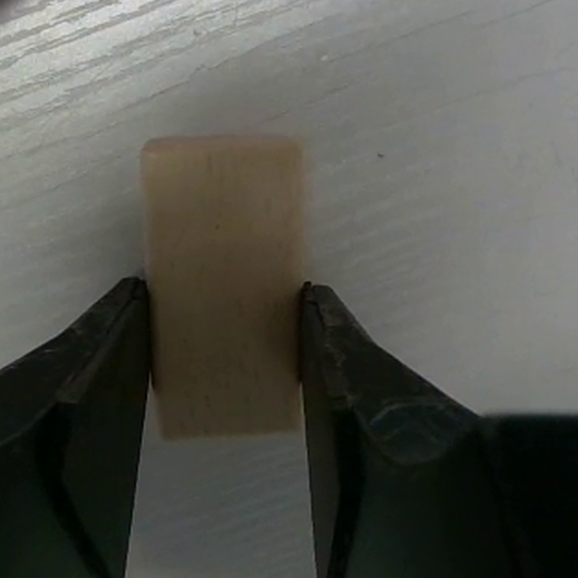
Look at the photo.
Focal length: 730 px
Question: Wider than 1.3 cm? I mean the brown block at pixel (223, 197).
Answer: yes

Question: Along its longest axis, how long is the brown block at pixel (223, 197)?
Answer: 6.0 cm

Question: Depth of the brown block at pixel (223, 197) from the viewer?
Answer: 13.6 cm

